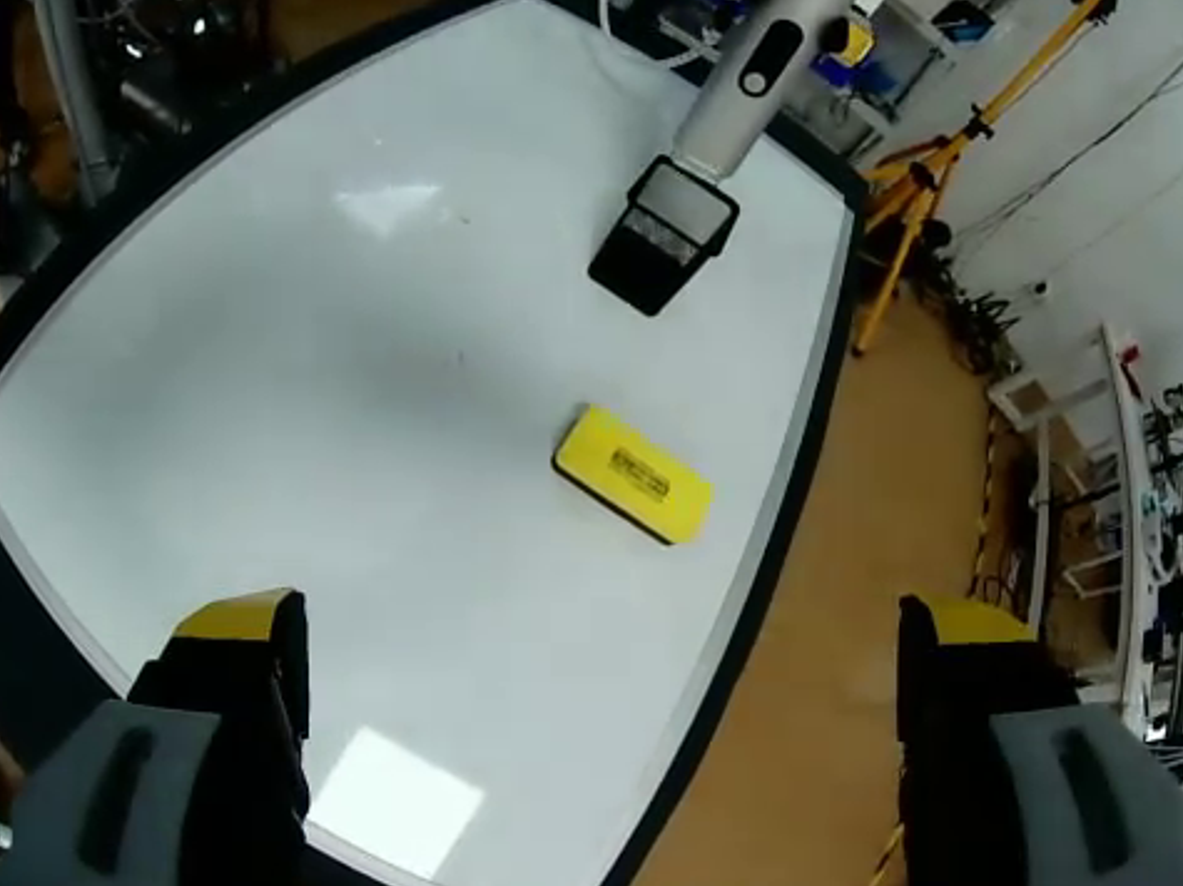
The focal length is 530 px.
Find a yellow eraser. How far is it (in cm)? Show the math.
Location: (603, 456)
Endpoints: (568, 432), (700, 522)
Apparent span = √((700 - 568)² + (522 - 432)²) = 160 px
Physical span ≈ 11.0 cm
Depth = focal length · physical span / apparent span = 530 · 11.0 / 160 = 36.4 cm
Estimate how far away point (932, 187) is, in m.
1.410
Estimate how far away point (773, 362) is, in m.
0.473
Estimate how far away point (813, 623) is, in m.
1.232
